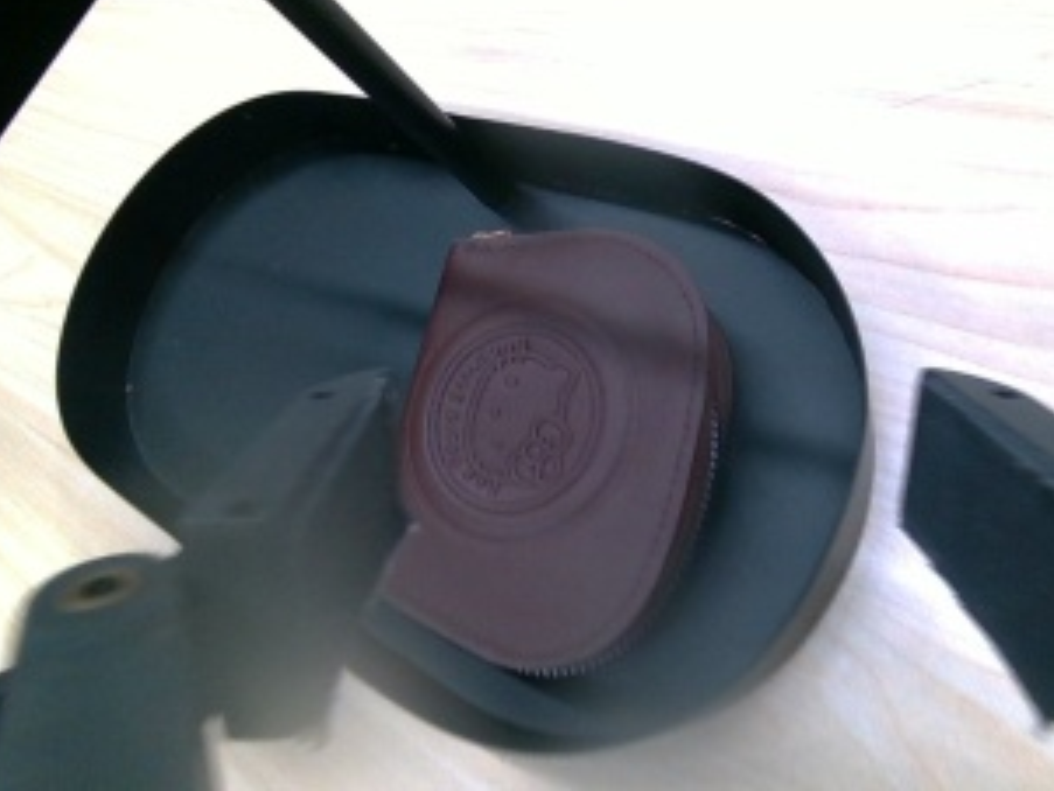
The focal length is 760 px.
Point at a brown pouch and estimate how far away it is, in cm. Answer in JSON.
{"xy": [565, 411], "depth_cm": 18.8}
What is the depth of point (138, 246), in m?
0.307
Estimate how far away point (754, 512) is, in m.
0.186
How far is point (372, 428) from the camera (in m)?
0.090
